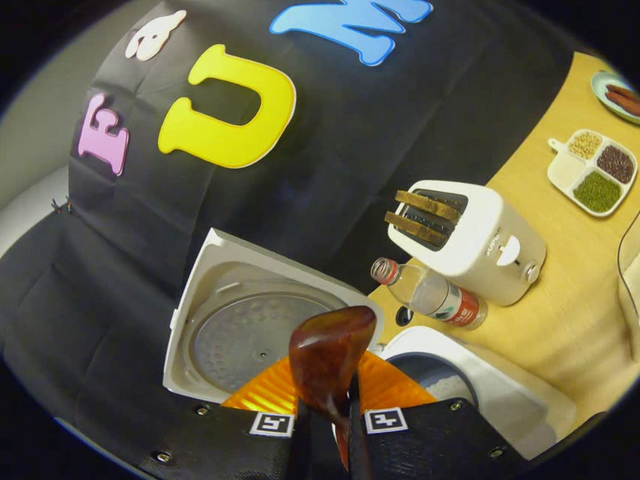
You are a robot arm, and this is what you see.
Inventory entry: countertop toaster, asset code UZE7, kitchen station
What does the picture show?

It shows a gripper holding a shiny reddish-brown object near an open white appliance, a toaster and a bottle, with colourful letters on black cloth behind.

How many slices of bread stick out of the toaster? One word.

Two

Of the two, the small bottle at <433, 295> and the white toaster at <475, 236>, which one is farther back?

The small bottle, by depth.

What's the camera depth reading for the point at <330, 350> in inches?

Roughly 2.9in from the viewpoint.

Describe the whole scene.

A gripper holds a glossy dark reddish-brown object above an open white appliance that looks like a rice cooker. Beside it on a light wooden surface are a white toaster with bread, a clear plastic bottle and a divided dish of beans and grains. Colourful letters are fixed to a black cloth behind them.

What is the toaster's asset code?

The toaster's asset code is UZE7.

